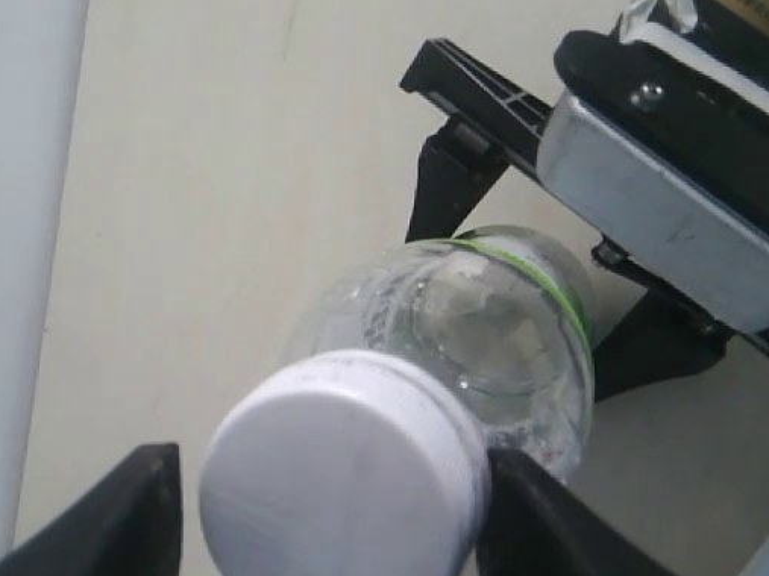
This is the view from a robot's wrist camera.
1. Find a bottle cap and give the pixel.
(348, 537)
